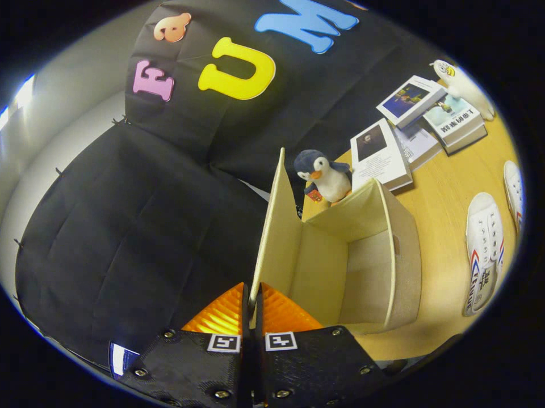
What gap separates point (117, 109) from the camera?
31.86 inches

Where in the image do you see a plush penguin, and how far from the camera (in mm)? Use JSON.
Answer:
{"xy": [325, 175], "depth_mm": 529}

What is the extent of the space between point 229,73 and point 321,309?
0.964 m

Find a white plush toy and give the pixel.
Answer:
(462, 85)

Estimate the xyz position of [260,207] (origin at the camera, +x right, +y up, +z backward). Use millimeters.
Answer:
(-71, -25, -1094)

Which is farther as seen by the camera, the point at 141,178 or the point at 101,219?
the point at 141,178

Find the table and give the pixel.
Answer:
(444, 187)

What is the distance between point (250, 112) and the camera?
0.753 meters

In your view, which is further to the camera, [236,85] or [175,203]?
[175,203]

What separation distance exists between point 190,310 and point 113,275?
389mm

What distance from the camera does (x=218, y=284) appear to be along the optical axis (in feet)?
2.540

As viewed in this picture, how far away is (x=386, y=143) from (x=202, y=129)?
86.4 cm

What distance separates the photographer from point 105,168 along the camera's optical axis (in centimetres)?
67.0

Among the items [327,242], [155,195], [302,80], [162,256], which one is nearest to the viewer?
[327,242]

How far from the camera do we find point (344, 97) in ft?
1.927

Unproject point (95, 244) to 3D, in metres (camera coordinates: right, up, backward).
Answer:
(-0.768, -0.197, -0.515)

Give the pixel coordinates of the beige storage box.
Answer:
(393,266)

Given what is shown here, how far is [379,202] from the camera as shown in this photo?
30.9cm

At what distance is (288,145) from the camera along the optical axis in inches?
34.24

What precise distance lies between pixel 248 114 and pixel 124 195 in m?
0.746

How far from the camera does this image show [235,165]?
106.3 cm
